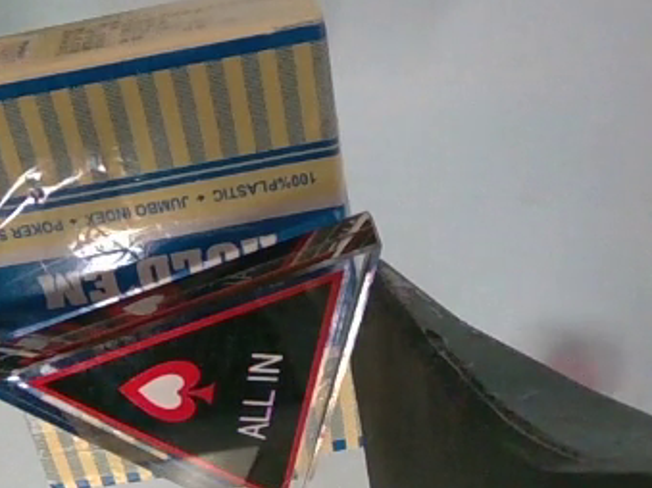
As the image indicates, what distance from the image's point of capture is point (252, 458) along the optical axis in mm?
146

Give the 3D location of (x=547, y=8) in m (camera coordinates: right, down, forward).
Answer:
(0.056, -0.061, 0.224)

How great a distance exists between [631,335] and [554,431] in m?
0.18

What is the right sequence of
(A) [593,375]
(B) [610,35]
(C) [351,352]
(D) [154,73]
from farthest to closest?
(A) [593,375]
(B) [610,35]
(C) [351,352]
(D) [154,73]

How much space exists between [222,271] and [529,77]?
12.8cm

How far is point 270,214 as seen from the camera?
13.2cm

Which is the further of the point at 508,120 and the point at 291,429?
the point at 508,120

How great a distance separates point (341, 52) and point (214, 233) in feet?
0.36

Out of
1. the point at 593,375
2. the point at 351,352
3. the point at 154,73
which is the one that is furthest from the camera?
the point at 593,375

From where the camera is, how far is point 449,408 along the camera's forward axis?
97mm

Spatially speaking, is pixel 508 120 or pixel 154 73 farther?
pixel 508 120

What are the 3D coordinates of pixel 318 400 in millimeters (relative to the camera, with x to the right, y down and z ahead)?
(-2, 26, 143)

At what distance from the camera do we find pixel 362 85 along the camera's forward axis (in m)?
0.23

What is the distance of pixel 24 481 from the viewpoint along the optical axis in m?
0.27

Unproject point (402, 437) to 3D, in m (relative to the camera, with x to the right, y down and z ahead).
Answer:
(0.010, 0.026, 0.117)

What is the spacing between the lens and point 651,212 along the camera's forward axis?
240 millimetres

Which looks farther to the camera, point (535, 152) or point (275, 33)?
point (535, 152)

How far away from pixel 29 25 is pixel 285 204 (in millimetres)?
136

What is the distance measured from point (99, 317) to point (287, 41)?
5.4 cm

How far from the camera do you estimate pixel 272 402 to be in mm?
141

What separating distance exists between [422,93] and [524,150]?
0.103 feet

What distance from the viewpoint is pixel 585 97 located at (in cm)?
23.1

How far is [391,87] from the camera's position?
0.757ft
